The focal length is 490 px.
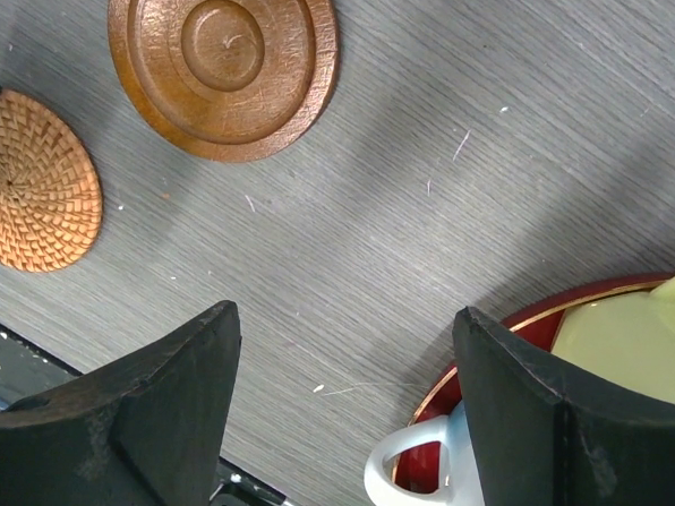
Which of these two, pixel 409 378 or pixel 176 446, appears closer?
pixel 176 446

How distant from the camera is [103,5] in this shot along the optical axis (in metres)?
0.239

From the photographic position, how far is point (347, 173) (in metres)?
0.252

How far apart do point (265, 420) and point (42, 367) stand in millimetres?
158

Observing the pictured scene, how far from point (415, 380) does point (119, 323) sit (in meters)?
0.189

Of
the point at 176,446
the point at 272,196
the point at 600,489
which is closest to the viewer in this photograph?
the point at 600,489

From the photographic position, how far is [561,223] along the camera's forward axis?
9.56 inches

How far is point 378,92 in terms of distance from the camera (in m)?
0.233

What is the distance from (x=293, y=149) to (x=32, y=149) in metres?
0.145

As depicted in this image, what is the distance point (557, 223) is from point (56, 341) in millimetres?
318

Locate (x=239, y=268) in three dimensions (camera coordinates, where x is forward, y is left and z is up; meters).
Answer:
(0.284, 0.056, -0.009)

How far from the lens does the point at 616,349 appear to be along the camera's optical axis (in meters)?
0.193

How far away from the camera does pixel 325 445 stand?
0.327 meters

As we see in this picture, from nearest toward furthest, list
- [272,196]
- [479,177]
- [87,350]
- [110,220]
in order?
[479,177]
[272,196]
[110,220]
[87,350]

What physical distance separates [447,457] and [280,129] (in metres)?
0.191

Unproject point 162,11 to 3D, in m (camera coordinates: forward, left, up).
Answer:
(0.227, 0.080, 0.111)

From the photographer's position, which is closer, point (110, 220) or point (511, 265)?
point (511, 265)

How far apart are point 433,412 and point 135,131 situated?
229 millimetres

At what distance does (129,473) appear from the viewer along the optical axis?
3.10 inches

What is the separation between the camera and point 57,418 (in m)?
0.064

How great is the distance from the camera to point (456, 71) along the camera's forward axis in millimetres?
224

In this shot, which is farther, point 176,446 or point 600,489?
point 176,446

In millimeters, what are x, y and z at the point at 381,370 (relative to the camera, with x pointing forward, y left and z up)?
(296, -27, -71)
